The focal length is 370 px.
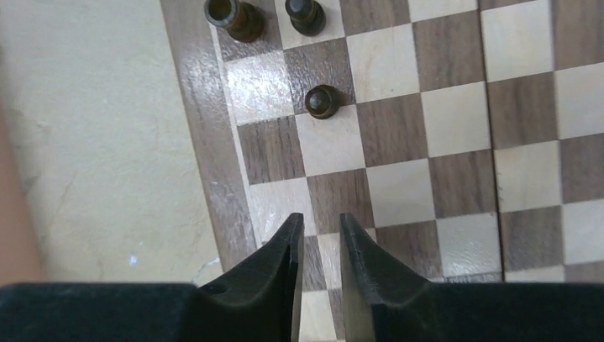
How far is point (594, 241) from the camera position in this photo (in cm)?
16.2

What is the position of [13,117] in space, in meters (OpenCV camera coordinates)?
(-0.176, -0.033, 0.233)

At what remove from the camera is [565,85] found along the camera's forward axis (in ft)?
0.504

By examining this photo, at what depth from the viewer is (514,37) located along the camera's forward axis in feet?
0.506

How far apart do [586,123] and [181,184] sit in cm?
21.2

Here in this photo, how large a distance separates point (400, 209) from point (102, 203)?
0.182 m

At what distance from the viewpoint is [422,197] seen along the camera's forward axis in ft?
0.567

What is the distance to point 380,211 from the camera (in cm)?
17.8

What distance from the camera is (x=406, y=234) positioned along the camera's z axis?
6.98 inches

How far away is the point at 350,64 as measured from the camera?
0.169m

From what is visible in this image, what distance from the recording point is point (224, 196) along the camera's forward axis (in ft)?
0.629

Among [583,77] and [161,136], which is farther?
[161,136]

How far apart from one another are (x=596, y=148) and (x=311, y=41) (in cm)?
13.9

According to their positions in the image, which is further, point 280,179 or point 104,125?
point 104,125

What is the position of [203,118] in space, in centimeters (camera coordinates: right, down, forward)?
(-4.9, -2.6, 18.6)

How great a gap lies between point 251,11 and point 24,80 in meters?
0.157

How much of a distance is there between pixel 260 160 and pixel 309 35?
0.064 meters

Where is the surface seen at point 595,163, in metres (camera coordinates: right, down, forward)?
(0.133, -0.004, 0.156)

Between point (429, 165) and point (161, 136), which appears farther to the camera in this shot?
point (161, 136)

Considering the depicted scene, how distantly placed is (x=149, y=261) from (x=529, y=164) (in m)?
0.223

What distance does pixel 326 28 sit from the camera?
0.168 m
